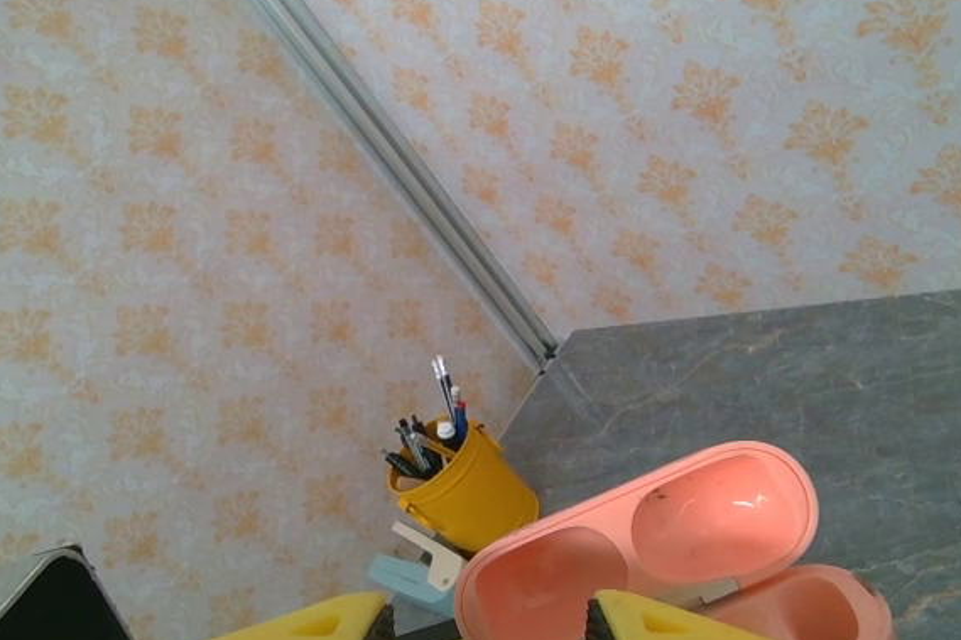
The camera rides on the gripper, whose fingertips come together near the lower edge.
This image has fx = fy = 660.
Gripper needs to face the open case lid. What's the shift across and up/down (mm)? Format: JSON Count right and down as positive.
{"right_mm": 26, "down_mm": 0}
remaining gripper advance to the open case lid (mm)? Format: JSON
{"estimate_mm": 15}
